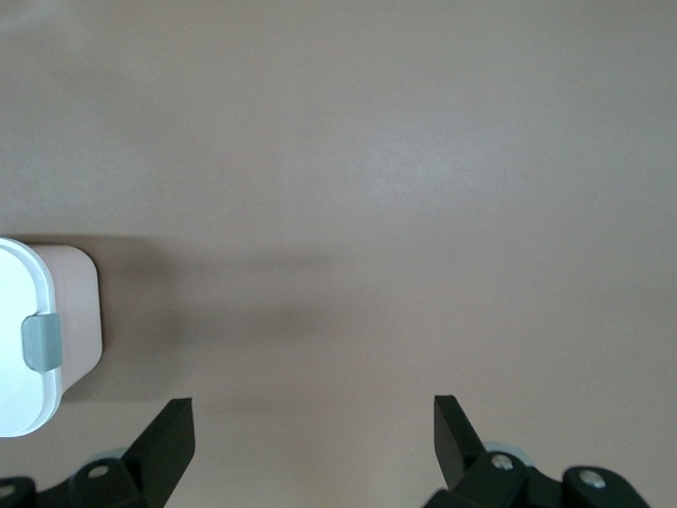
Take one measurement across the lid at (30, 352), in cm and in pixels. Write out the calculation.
True size ≈ 21.8 cm
Opposite edges: (30, 249), (30, 431)
Size in the image = 431 - 249 = 182 px
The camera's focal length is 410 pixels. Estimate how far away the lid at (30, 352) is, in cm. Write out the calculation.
Depth = focal length * true size / size in the image = 410 * 21.8 / 182 = 49.1 cm
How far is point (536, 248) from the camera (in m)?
0.581
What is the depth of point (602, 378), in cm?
60.5
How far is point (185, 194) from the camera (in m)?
0.584
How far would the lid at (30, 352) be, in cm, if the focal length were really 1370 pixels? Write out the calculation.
Depth = focal length * true size / size in the image = 1370 * 21.8 / 182 = 164.1 cm
